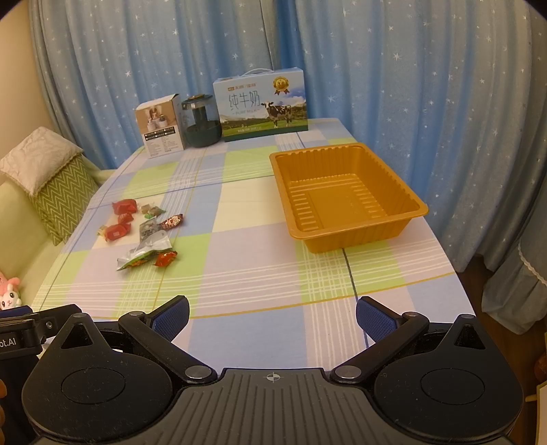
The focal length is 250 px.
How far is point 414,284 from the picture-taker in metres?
0.321

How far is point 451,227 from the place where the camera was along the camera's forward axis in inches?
42.01

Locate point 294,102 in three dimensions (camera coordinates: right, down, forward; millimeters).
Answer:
(71, -413, 713)

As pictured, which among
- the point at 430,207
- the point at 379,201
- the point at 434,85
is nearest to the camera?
the point at 379,201

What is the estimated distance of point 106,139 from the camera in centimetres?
121.3

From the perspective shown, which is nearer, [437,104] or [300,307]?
[300,307]

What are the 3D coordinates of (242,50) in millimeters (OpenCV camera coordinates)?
(-105, -664, 740)

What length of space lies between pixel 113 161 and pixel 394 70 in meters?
1.557

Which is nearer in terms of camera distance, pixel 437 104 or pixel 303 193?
pixel 303 193

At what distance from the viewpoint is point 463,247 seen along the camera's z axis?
1.046m

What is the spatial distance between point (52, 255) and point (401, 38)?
1.855 metres

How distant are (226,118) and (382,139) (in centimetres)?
61.1

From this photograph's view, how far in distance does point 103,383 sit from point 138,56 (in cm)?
132.8

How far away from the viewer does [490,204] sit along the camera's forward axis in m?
0.828

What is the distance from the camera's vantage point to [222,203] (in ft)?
1.721

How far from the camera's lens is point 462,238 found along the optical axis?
1032 mm

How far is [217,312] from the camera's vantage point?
1.099 ft

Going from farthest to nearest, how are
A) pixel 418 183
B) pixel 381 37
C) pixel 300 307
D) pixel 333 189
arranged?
pixel 418 183, pixel 381 37, pixel 333 189, pixel 300 307

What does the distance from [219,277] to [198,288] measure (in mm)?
37

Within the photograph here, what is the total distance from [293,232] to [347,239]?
0.283ft

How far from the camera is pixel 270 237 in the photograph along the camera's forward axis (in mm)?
432

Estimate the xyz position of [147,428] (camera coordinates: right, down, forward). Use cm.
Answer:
(-2.5, 3.8, 3.6)

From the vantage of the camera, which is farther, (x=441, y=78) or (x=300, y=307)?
(x=441, y=78)
